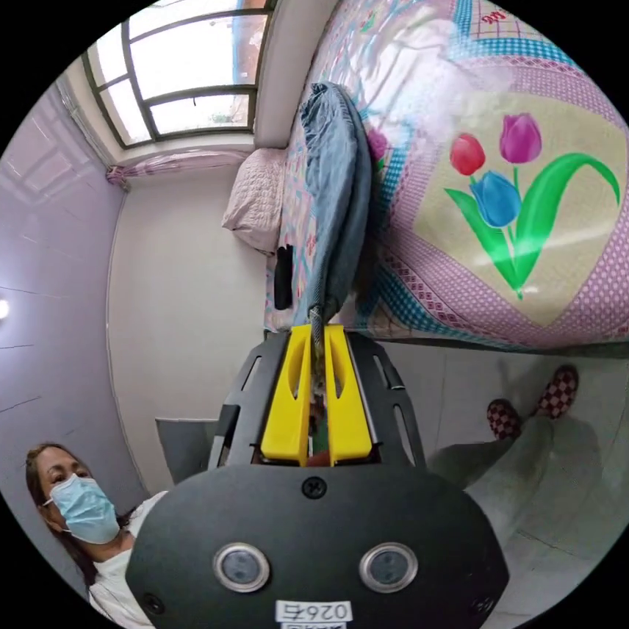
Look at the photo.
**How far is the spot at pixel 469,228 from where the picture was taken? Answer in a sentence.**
That's 0.15 m.

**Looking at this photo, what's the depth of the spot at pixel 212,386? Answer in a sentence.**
The spot at pixel 212,386 sits about 2.21 m away.

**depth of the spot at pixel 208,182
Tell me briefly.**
Roughly 2.13 m.

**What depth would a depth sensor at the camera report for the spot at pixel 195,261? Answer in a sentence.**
I'd estimate 2.17 m.

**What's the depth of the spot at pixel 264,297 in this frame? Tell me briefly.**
2.44 m.

